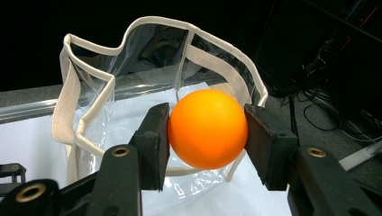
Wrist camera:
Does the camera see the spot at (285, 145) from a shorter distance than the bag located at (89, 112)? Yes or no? Yes
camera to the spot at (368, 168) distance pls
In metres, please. 1.256 m
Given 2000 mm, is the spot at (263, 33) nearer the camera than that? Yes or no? Yes
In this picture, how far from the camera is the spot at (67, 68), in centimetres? 26.6 cm
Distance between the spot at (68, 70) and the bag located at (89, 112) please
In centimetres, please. 14.5 cm
